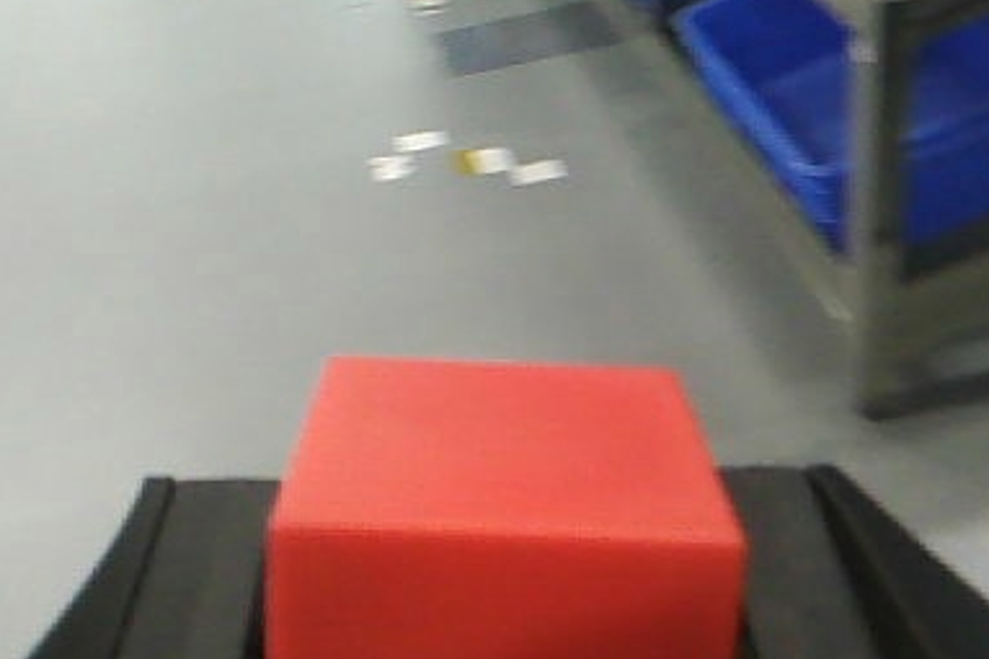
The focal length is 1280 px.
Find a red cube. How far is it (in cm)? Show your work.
Location: (504, 543)
Edge pixels: (267, 616), (737, 616)
Span in the image = 737 - 267 = 470 px
Real span: about 3.3 cm
Depth = focal length * real span / span in the image = 1280 * 3.3 / 470 = 9.0 cm
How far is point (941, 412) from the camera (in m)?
1.364
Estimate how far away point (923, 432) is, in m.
1.346
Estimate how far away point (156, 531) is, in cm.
9.7
